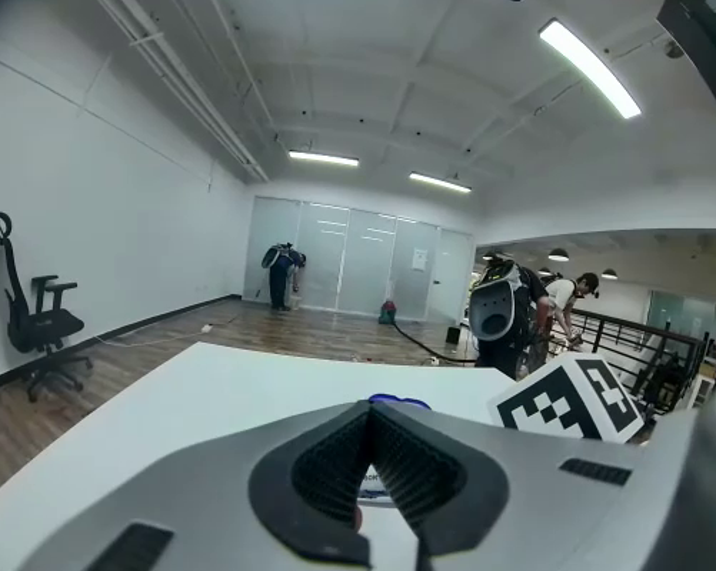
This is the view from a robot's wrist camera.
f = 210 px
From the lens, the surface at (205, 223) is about 3.17 metres away.
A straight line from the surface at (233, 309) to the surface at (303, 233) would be 2.09 metres long.
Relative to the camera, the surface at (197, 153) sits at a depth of 2.63 metres.
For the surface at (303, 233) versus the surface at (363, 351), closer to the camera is the surface at (363, 351).
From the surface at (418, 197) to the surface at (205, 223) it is 4.32 metres.
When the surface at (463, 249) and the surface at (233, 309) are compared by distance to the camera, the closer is the surface at (233, 309).
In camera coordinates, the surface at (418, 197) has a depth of 4.71 metres.
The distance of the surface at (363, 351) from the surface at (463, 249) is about 3.82 metres.
